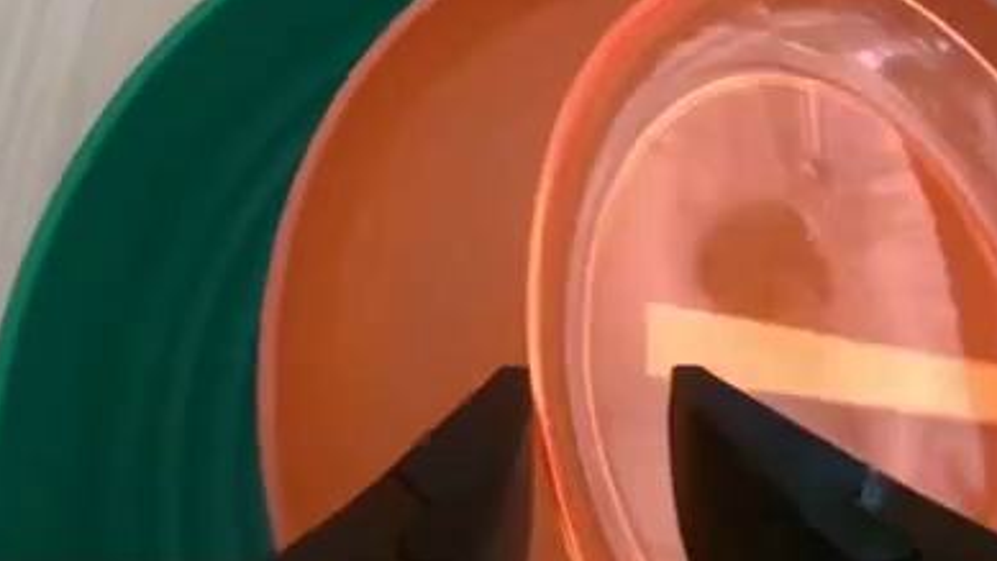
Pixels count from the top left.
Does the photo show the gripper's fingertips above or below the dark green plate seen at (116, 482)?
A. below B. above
B
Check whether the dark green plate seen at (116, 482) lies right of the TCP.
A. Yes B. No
B
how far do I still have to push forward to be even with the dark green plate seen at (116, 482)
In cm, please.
1.0 cm
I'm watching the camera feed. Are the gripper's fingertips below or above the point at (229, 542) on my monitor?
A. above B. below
A
